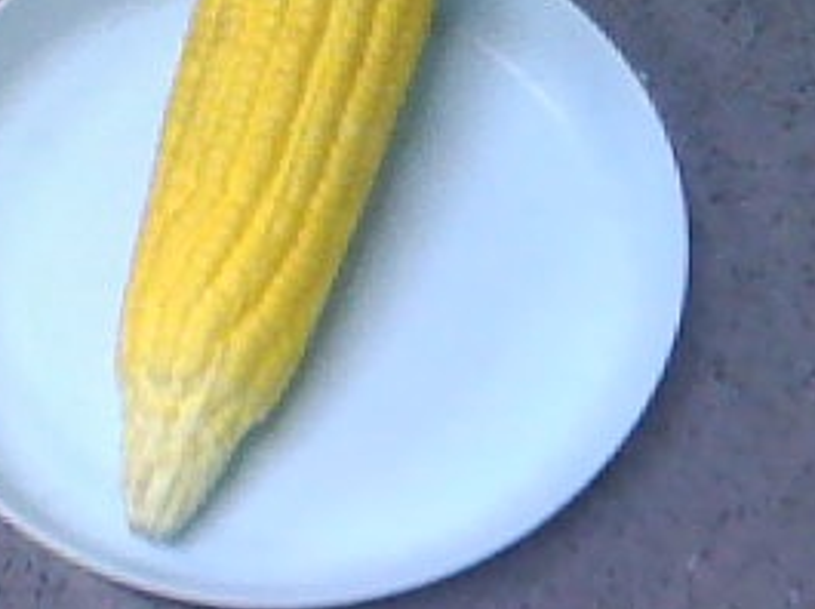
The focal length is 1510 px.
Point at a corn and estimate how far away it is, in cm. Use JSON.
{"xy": [315, 7], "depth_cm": 32.2}
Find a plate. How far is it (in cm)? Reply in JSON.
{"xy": [493, 342], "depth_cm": 35.4}
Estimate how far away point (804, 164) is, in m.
0.372
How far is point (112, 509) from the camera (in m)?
0.338
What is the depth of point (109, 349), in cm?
35.4
